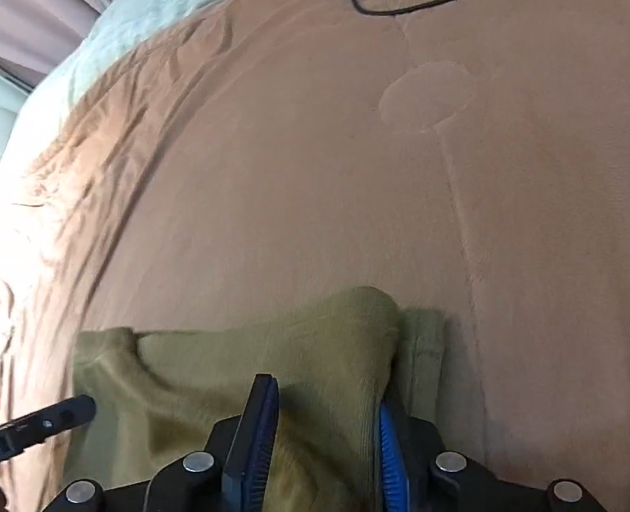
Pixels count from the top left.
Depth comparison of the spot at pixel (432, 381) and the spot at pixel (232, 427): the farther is the spot at pixel (432, 381).
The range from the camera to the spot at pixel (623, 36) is 5.3 inches.
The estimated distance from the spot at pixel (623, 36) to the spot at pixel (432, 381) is 7.4 inches.
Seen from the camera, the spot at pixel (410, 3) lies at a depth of 9.4 inches.
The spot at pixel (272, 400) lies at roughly 4.2 inches from the camera.
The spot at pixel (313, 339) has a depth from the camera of 5.4 inches.
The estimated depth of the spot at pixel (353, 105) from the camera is 8.9 inches.
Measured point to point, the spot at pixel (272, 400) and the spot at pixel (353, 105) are 7.0 inches apart.
